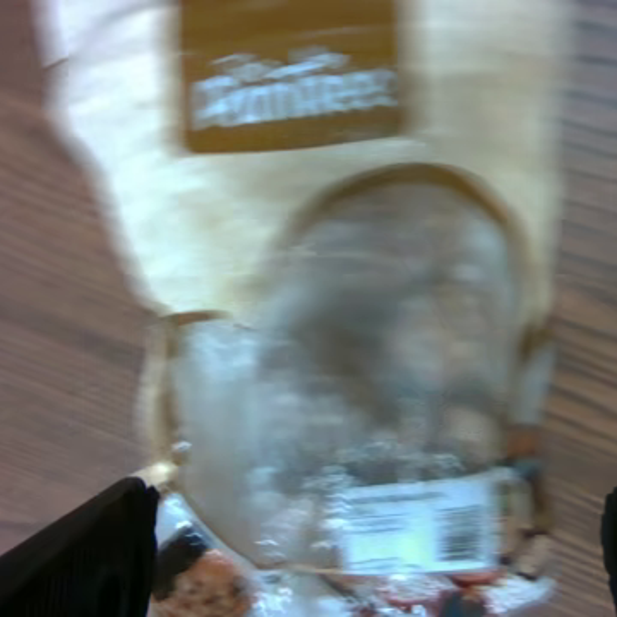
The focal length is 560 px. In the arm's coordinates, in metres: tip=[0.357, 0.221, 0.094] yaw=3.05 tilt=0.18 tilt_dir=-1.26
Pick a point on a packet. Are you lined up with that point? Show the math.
Packet: at (312, 139)
Where the gripper would land: (415, 334)
Error right in the image ~ -0.028 m
Error up in the image ~ 0.063 m
Image right, in the arm's axes = (cos(yaw), sin(yaw)) = (cos(3.05), sin(3.05)) = (-0.996, 0.091)
Image up, in the arm's axes = (-sin(yaw), cos(yaw)) = (-0.091, -0.996)
Move = error right * image right + error up * image up = -0.028 * (-0.996, 0.091) + 0.063 * (-0.091, -0.996) = (0.022, -0.065) m
New position = tip + move = (0.357, 0.221) + (0.022, -0.065) = (0.379, 0.156) m
Length of the move = sqrt(0.022**2 + (-0.065)**2) = 0.069 m
Lined up (within 0.02 m)? 0.069 >= 0.02, so no
